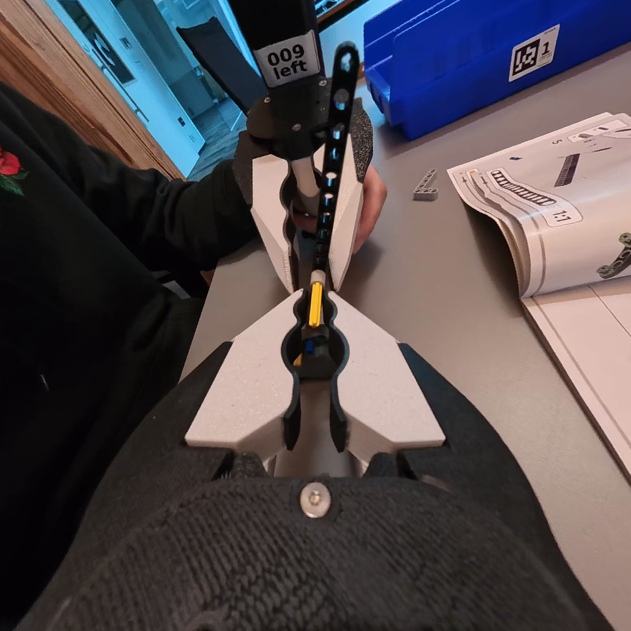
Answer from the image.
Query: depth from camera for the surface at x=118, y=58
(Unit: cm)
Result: I'd estimate 332.9 cm.
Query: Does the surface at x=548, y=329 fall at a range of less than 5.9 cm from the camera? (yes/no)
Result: No.
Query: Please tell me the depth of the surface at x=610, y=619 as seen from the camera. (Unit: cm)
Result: The surface at x=610, y=619 sits about 8.8 cm away.
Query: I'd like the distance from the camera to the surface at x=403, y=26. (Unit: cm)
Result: About 38.5 cm.
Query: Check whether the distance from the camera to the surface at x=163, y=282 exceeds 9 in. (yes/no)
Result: Yes.
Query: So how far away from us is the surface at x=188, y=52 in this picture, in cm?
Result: Its depth is about 403.7 cm.
